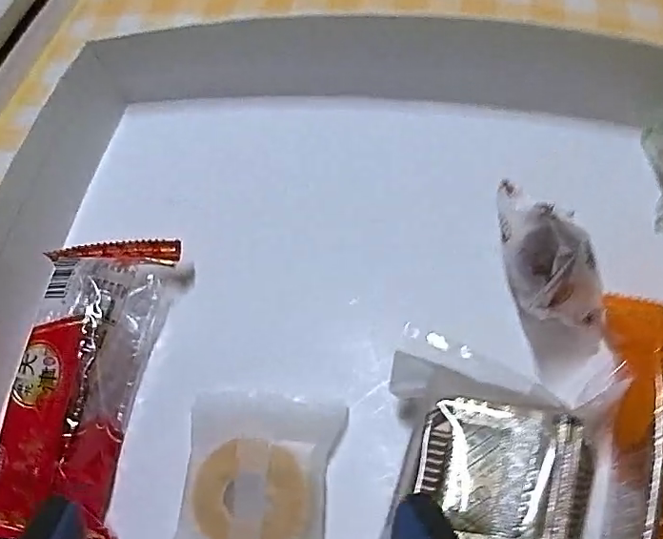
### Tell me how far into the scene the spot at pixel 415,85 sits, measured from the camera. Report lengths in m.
It's 0.261 meters away.

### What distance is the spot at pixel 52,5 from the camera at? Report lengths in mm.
416 millimeters.

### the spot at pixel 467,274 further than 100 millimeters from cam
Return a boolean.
true

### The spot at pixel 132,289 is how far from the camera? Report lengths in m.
Depth: 0.230 meters.

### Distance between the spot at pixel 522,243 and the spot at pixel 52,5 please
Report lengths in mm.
Close to 419 millimeters.

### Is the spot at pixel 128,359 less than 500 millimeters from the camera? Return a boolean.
true

